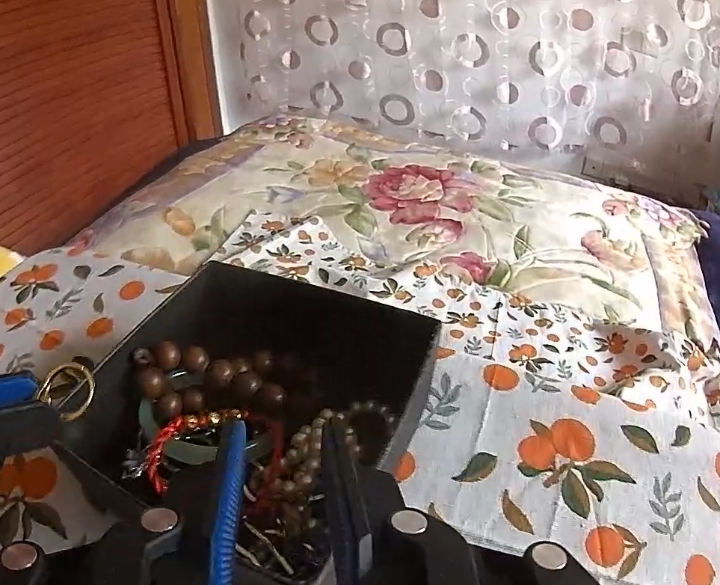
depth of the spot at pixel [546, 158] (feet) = 6.0
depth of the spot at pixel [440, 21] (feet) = 5.4
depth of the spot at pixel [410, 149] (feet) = 4.1
